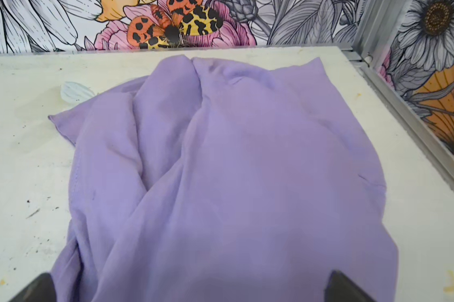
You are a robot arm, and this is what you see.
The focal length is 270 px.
Projected onto the approach axis, the distance from the fingertips to the lavender cloth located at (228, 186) comes to 8 cm.
In the photo, the lavender cloth is found to the right of the gripper.
